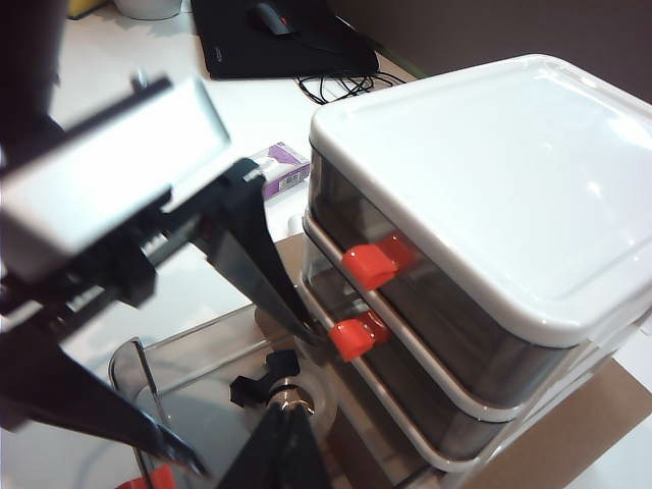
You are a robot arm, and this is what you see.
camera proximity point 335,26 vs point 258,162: Point 258,162.
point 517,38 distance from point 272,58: 36.4 centimeters.
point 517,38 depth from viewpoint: 58.3 centimeters.
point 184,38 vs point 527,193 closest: Point 527,193.
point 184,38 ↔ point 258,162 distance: 41.3 centimeters.
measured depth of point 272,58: 74.1 centimeters.
